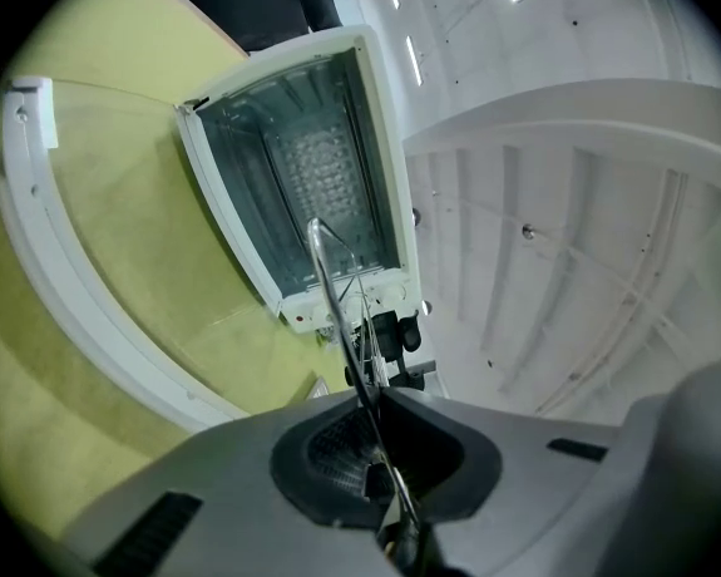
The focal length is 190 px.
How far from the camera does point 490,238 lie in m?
3.409

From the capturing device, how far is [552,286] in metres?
2.174

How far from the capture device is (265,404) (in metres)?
0.243

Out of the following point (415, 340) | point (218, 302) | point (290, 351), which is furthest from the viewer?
point (415, 340)

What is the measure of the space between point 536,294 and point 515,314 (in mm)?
752

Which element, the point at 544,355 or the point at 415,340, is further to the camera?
the point at 544,355

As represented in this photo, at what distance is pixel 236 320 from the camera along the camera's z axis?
0.802 feet

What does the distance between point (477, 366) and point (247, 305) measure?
5.947 metres

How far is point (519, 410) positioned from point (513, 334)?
1991 mm

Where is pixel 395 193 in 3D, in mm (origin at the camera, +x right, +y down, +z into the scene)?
(45, -126, 236)

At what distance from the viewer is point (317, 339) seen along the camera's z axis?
53.2cm

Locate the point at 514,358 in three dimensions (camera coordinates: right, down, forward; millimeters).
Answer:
(3407, 1548, 3318)

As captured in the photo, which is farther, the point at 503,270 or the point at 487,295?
the point at 487,295

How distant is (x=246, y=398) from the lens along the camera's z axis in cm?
21.3

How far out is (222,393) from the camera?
18.0 cm

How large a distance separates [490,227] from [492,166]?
121.9 cm

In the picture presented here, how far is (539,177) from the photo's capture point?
6.141 feet

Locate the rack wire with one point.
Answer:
(329, 297)
